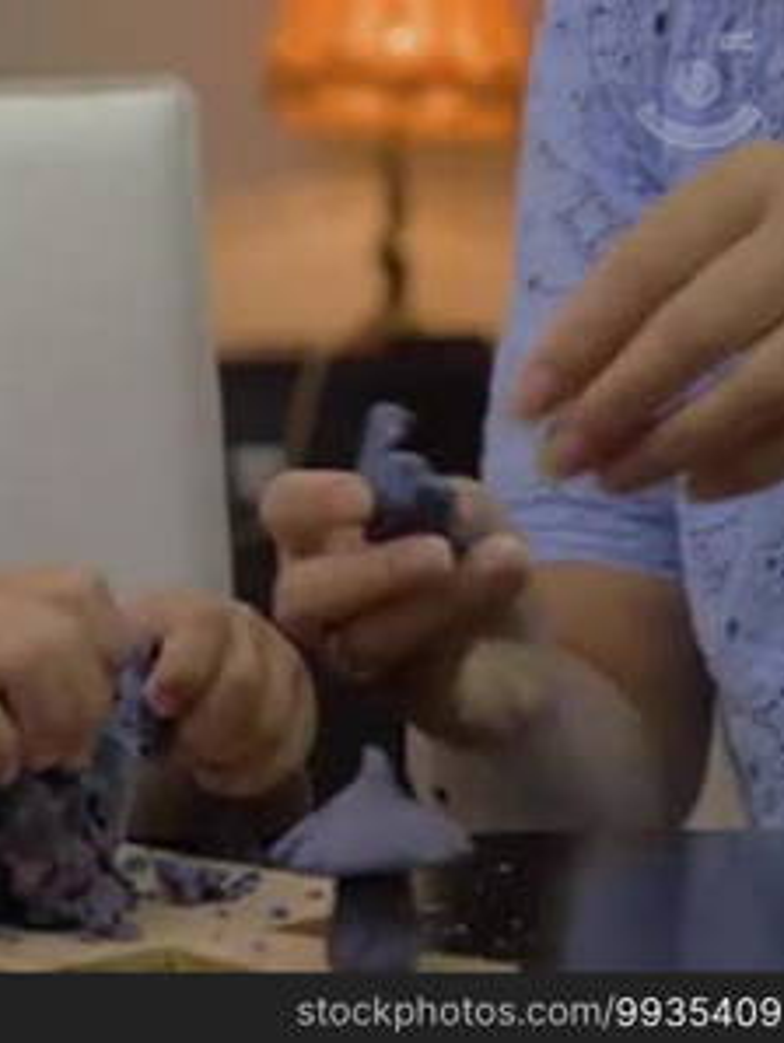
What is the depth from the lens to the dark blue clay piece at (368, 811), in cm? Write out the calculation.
Edge pixels: (387, 752), (278, 866)
Physical size parallel to the image plane ≈ 3.5 cm
Size in pixels = sqrt((387 - 278)^2 + (866 - 752)^2) = 158 px
Focal length ≈ 4370 px
Distance from the camera = focal length * physical size / size in pixels = 4370 * 3.5 / 158 = 96.8 cm
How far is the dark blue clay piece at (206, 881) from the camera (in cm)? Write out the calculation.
Edge pixels: (154, 871), (254, 890)
Physical size parallel to the image plane ≈ 2.5 cm
Size in pixels = sqrt((254 - 154)^2 + (890 - 871)^2) = 102 px
Distance from the camera = focal length * physical size / size in pixels = 4370 * 2.5 / 102 = 107.1 cm
